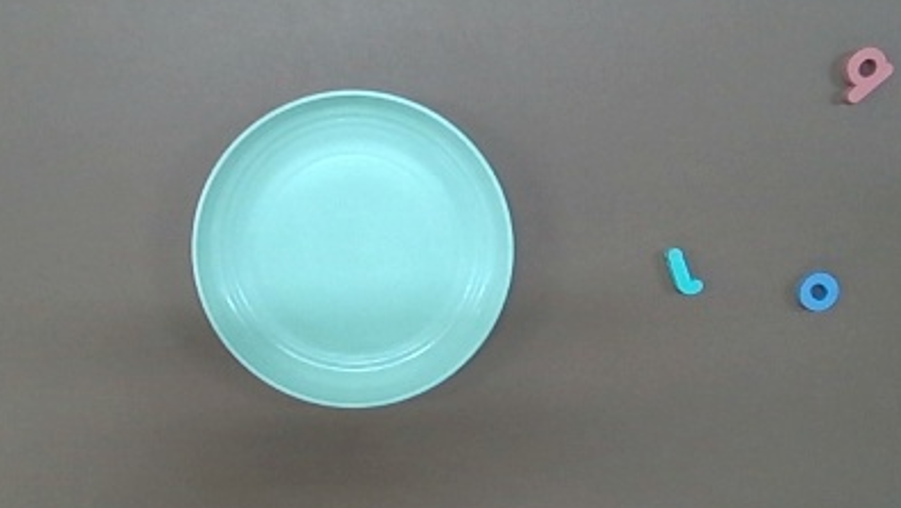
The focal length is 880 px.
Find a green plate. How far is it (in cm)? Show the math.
Pixel: (351, 238)
Opposite edges: (194, 249), (513, 249)
Apparent size = 513 − 194 = 319 px
Physical size ≈ 19.6 cm
Depth = focal length × physical size ÷ apparent size = 880 × 19.6 ÷ 319 = 54.1 cm
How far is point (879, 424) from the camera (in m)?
0.583
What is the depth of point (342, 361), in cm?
57.1
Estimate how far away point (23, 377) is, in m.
0.586
